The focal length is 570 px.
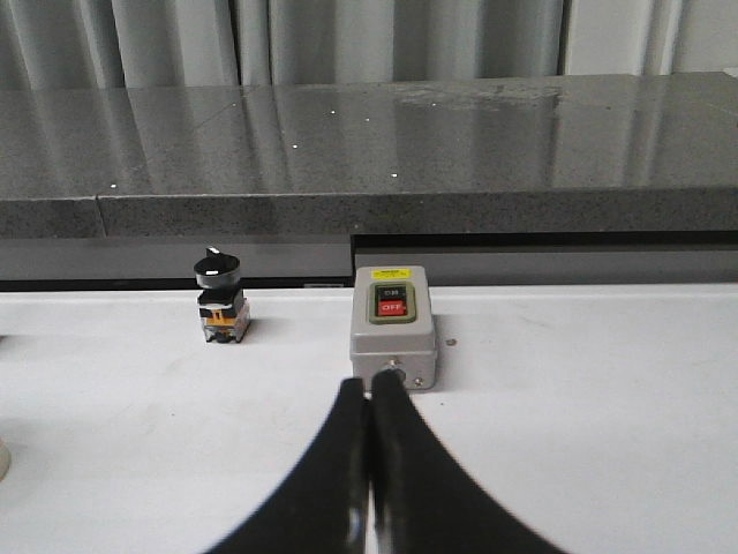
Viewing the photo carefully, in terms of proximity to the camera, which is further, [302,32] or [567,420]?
[302,32]

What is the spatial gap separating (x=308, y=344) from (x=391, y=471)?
382 mm

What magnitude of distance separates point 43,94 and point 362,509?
3.784 feet

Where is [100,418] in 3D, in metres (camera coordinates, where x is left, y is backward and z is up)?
(0.178, -0.386, -0.104)

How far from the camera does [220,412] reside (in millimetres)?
387

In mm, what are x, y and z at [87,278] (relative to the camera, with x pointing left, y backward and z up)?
(270, -556, -15)

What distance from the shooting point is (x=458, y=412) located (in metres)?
0.377

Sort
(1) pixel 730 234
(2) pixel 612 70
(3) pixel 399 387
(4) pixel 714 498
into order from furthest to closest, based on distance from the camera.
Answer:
1. (2) pixel 612 70
2. (1) pixel 730 234
3. (4) pixel 714 498
4. (3) pixel 399 387

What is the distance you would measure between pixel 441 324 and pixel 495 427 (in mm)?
124

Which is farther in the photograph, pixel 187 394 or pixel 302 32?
pixel 302 32

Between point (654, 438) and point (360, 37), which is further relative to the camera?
point (360, 37)

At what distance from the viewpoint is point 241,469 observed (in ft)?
1.117

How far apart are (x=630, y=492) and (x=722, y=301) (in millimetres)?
257

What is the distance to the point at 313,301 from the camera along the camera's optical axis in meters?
0.516

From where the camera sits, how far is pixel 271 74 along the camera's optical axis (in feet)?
3.526

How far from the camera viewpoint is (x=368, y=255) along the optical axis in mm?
529

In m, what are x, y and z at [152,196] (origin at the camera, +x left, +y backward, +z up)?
(0.187, -0.502, 0.059)

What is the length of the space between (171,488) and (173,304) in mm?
223

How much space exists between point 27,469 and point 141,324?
0.162m

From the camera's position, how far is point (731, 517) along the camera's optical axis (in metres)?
0.297

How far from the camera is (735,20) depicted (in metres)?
0.951

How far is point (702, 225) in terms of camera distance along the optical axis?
0.482 m

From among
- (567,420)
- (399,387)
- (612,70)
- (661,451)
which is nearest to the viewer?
(399,387)
